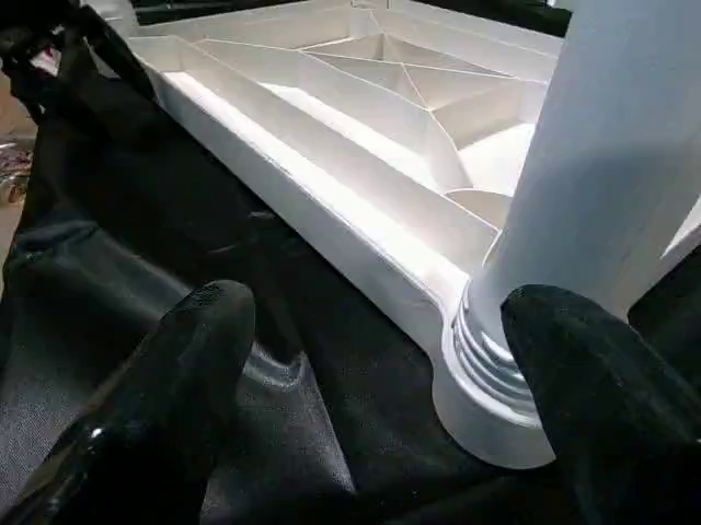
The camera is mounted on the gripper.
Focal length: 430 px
the surface at <286, 356> to the surface at <507, 474> straight line ... 4.4 in
sensor-to-surface at <507, 474> distance ... 6.8 in
the surface at <352, 337> depth value ... 8.8 in
